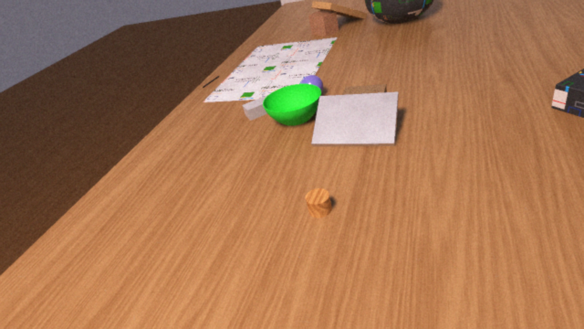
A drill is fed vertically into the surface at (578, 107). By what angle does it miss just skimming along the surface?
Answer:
0 degrees.
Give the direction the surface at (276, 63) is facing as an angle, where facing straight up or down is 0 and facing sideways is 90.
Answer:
0 degrees.
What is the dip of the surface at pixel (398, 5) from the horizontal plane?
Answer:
83 degrees.
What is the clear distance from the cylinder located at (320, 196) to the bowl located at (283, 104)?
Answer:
17.1 centimeters.
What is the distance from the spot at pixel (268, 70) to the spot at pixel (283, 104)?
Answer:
20.9 centimeters.
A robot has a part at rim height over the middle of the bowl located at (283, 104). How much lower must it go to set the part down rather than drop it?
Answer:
3.3 centimeters.
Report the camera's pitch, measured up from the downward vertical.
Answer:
56 degrees.
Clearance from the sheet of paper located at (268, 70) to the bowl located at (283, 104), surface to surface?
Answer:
3.9 centimeters.
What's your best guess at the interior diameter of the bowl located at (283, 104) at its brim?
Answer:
9.2 centimeters.
